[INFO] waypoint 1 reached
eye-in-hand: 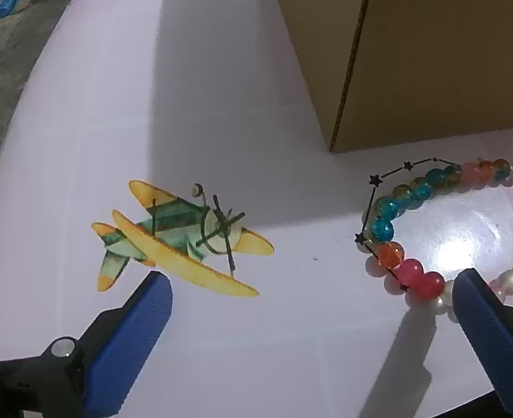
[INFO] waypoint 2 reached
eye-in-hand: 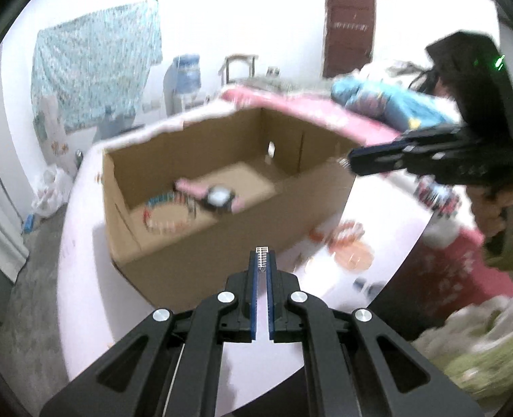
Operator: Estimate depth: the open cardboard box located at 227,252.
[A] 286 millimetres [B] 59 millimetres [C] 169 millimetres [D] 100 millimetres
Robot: C
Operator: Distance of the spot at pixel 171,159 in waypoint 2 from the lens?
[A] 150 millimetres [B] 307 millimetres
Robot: B
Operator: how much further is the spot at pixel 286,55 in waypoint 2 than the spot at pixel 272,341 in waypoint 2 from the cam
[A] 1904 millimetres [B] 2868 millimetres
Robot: A
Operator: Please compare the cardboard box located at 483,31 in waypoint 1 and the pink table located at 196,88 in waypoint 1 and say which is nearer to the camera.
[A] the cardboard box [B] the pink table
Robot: A
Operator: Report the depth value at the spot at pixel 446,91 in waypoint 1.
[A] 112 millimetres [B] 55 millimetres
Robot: A
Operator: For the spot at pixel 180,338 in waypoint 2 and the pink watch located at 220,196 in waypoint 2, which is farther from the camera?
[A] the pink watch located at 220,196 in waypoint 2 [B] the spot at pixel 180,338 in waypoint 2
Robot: A
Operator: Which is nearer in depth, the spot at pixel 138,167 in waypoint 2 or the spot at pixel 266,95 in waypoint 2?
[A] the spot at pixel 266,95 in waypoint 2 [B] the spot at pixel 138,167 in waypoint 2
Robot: B
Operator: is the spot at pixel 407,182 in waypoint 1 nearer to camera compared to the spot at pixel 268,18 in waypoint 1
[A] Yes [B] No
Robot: A
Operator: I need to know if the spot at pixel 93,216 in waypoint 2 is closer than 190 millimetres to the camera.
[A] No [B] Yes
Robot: A
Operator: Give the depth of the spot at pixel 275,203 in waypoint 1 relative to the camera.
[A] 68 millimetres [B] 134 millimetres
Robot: B
